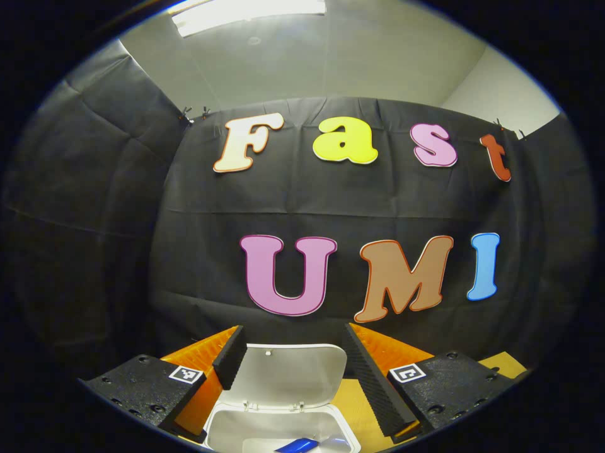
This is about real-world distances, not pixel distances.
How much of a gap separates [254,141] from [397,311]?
33.34 inches

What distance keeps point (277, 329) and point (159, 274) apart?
1.745 ft

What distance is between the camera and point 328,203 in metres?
0.599

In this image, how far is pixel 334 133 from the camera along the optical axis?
646 millimetres

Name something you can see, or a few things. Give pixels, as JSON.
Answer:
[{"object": "blue pop can", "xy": [297, 445]}, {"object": "white bin", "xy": [227, 428]}]

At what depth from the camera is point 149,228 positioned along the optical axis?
24.51 inches

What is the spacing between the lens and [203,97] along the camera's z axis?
1.573 metres

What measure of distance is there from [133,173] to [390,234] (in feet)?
2.899

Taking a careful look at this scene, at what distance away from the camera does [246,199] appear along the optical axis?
655mm

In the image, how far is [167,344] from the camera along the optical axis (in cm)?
59.1

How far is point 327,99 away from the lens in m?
0.693

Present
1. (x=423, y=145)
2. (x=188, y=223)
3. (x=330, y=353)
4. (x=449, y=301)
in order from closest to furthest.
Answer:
(x=330, y=353) → (x=449, y=301) → (x=423, y=145) → (x=188, y=223)

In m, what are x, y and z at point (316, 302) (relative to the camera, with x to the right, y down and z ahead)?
(0.042, 0.257, 0.555)

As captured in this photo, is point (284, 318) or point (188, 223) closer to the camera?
point (284, 318)

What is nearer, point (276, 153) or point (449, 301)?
point (449, 301)

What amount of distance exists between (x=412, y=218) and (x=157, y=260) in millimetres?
943

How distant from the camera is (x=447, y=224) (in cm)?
50.4

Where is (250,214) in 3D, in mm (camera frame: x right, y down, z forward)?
(-172, -46, 642)
